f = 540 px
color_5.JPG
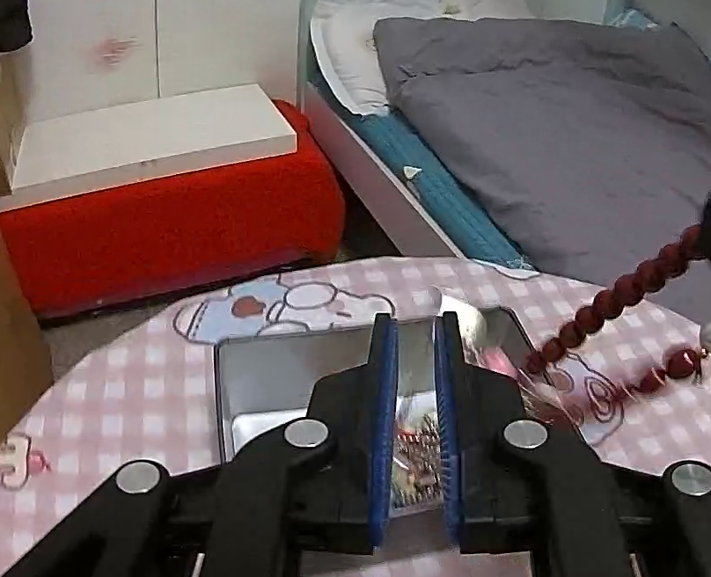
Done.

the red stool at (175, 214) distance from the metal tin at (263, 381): 89.2 cm
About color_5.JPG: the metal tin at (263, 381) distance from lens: 26.1 cm
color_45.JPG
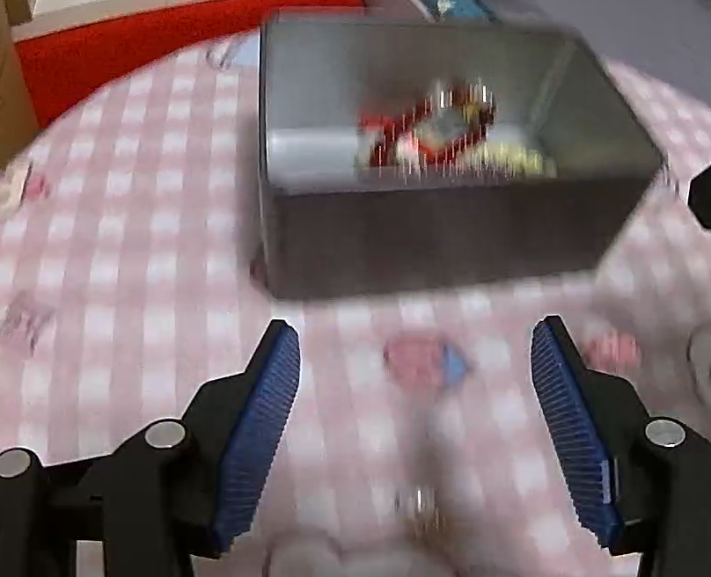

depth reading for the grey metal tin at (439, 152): 23.8 cm
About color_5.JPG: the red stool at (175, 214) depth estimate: 107.0 cm
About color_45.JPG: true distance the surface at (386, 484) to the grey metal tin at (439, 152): 14.6 cm
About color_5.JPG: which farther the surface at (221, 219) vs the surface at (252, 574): the surface at (221, 219)
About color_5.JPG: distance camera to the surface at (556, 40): 118.4 cm
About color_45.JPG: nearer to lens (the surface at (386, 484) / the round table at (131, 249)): the surface at (386, 484)
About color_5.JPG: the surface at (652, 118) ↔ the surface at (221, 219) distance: 98.1 cm
